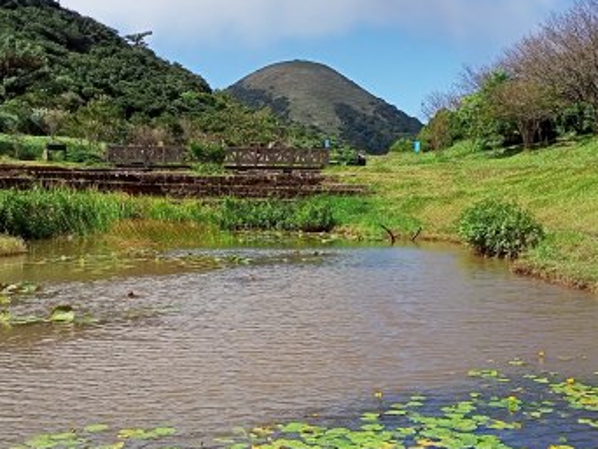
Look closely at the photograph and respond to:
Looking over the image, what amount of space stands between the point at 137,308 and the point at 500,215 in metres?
11.7

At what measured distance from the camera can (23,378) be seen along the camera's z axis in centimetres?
911

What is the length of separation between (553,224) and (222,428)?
63.9ft

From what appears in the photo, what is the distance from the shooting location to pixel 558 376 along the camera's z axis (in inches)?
360

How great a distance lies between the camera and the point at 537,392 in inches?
333

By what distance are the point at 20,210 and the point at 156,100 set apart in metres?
53.9

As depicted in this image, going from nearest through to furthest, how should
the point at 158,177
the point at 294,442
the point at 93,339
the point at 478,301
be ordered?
the point at 294,442 → the point at 93,339 → the point at 478,301 → the point at 158,177

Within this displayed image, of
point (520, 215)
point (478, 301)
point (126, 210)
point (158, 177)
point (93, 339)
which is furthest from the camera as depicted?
point (158, 177)

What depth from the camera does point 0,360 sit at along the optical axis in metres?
9.93

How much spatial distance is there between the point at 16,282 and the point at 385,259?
9820 mm

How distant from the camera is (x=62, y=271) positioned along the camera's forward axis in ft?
60.5

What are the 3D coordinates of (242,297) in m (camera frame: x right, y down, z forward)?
(-1.07, 1.39, 15.15)

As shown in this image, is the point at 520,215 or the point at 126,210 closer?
the point at 520,215

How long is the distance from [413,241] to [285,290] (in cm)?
1215

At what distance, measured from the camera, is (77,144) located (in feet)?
160

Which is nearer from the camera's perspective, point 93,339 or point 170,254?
point 93,339

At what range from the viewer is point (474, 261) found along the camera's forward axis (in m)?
21.2

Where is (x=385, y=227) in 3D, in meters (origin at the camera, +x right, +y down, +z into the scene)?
(3.16, 0.14, 29.37)

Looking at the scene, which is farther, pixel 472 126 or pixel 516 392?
pixel 472 126

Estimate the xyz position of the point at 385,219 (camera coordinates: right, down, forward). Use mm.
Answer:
(3297, -184, 30673)

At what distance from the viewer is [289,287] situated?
54.6ft

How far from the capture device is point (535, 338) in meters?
11.3

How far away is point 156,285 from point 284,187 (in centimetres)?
1978
